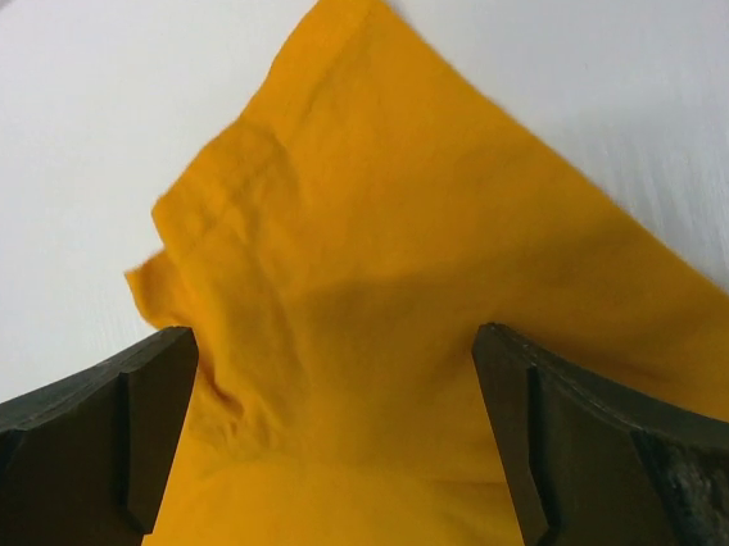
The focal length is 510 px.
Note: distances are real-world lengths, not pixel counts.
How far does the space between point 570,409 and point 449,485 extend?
86 mm

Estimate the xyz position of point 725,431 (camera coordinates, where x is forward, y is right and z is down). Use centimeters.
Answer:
(7.0, 5.0, 2.2)

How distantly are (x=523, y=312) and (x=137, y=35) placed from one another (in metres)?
0.20

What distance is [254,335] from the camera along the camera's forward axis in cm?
19.2

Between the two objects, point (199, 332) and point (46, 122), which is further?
point (46, 122)

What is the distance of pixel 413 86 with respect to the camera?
0.511 feet

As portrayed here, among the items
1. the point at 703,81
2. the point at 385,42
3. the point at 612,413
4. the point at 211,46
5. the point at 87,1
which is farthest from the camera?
the point at 87,1

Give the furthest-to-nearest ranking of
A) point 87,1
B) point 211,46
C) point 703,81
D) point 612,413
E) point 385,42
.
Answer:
1. point 87,1
2. point 211,46
3. point 385,42
4. point 703,81
5. point 612,413

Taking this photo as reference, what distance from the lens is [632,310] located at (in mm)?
133

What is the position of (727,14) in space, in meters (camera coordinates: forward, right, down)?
(0.120, 0.087, -0.062)

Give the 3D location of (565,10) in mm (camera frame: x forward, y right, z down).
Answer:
(136, 55, -71)

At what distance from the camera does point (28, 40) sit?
0.819 feet

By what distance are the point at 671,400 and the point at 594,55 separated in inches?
3.69

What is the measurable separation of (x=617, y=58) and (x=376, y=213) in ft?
0.26

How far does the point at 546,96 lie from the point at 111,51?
19.0 centimetres

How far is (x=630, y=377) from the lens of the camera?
0.447 ft

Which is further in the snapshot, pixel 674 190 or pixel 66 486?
pixel 674 190

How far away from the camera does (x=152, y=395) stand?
11.6 cm

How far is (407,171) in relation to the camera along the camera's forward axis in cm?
16.0

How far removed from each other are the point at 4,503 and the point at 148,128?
18.0cm

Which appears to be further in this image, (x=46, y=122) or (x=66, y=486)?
(x=46, y=122)

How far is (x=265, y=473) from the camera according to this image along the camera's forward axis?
0.20 metres

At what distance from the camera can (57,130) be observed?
0.805ft
